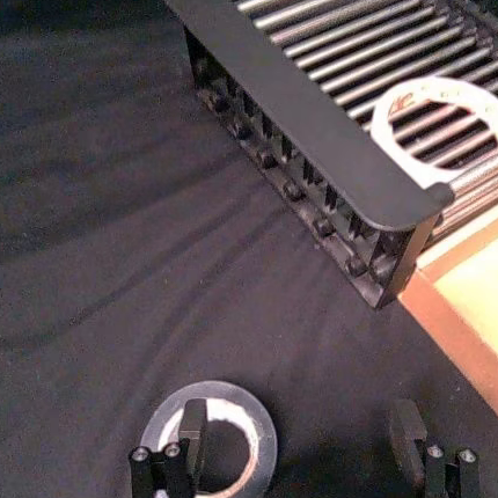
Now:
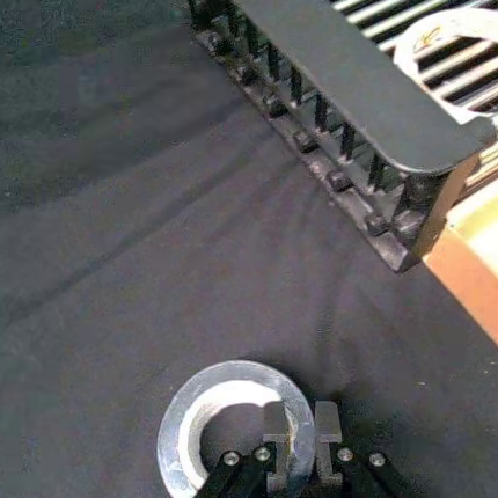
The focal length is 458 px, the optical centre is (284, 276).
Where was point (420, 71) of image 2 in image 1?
[395, 131]
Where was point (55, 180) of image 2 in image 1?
[68, 222]
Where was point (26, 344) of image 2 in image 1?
[41, 372]
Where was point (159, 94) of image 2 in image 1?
[163, 146]
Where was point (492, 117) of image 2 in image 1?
[451, 182]
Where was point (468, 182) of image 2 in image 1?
[434, 232]
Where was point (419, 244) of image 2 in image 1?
[394, 285]
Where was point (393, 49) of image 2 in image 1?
[372, 110]
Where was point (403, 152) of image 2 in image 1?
[375, 211]
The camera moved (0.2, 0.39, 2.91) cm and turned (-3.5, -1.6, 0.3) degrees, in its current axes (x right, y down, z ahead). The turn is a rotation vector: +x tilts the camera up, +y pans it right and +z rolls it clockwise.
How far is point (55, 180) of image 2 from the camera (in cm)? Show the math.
In image 1: (68, 222)
Lens distortion: small
Without the rotation = (68, 222) rotated by (3.5, 1.6, -0.3) degrees = (81, 195)
Disparity in x = 81 - 55 = 26 px
Pixels from centre = 81 - 284 = -203 px
Depth = (focal length * move right - pixels from centre * move ahead) / disparity = (458 * 0.2 - (-203) * 2.91) / 26 = (91.6 - (-590.73)) / 26 = 682.33 / 26 = 26.2 cm
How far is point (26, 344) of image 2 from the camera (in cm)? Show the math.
In image 1: (41, 372)
Lens distortion: small
Without the rotation = (41, 372) rotated by (3.5, 1.6, -0.3) degrees = (60, 343)
Disparity in x = 60 - 26 = 34 px
Pixels from centre = 60 - 284 = -224 px
Depth = (focal length * move right - pixels from centre * move ahead) / disparity = (458 * 0.2 - (-224) * 2.91) / 34 = (91.6 - (-651.84)) / 34 = 743.44 / 34 = 21.9 cm
